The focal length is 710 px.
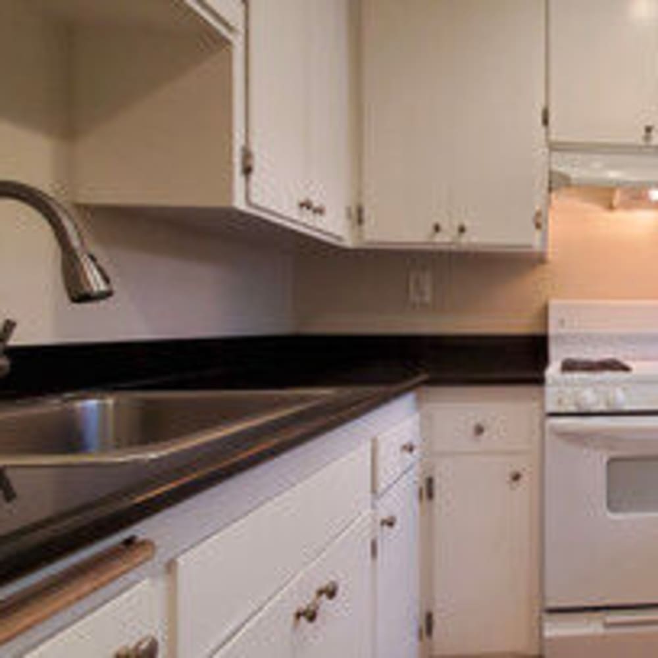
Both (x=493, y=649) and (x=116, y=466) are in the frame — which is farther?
(x=493, y=649)

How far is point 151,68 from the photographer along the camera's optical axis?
1.50 metres

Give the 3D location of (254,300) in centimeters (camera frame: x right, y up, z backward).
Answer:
(-26, 10, -250)

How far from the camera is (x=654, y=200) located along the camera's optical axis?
8.60 ft

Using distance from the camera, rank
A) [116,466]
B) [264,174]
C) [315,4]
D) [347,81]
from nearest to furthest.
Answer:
[116,466]
[264,174]
[315,4]
[347,81]

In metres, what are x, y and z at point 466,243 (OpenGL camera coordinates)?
(0.46, 0.29, -2.41)

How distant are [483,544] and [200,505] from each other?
153cm

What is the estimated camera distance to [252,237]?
7.39 feet

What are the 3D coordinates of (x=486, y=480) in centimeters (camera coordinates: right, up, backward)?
(47, -45, -211)

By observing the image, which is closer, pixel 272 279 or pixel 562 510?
pixel 562 510

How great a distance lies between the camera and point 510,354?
270 centimetres

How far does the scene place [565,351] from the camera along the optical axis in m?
2.66

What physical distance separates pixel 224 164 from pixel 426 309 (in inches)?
57.4

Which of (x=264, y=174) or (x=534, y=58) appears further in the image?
(x=534, y=58)

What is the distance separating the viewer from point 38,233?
144 centimetres

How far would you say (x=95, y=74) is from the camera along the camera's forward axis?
153cm

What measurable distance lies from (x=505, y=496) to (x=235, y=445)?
1423mm

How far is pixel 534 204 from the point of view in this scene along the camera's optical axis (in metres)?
2.41

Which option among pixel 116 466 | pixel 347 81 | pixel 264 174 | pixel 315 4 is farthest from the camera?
pixel 347 81

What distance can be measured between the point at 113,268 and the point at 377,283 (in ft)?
4.33

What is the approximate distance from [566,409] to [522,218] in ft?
2.27

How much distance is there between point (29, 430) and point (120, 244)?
58cm

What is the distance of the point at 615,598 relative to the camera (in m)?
2.07
